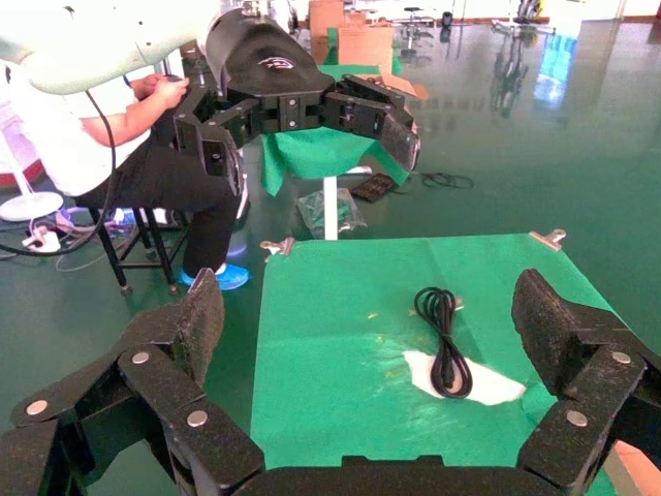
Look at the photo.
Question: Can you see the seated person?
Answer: yes

